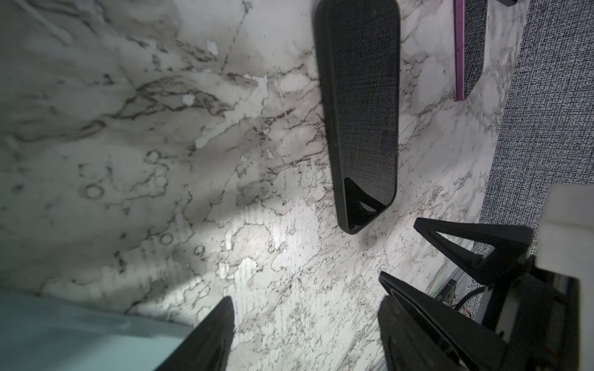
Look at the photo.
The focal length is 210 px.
d(the surface at column 407, row 27, the surface at column 95, row 259) (metres) = 0.245
Euclidean distance the surface at column 547, row 106 to the surface at column 243, row 58 (metres) = 0.668
depth of the surface at column 407, row 27 (metres) = 0.174
range to the surface at column 98, row 203 (metres) = 0.078
viewer distance to the surface at column 414, row 250 (metres) = 0.286
